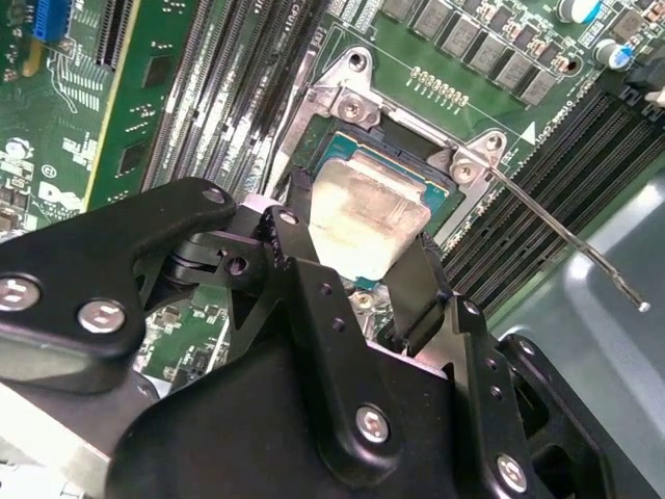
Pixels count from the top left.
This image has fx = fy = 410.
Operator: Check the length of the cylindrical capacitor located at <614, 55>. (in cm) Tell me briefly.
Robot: End to end, the cylindrical capacitor located at <614, 55> spans about 1 centimeter.
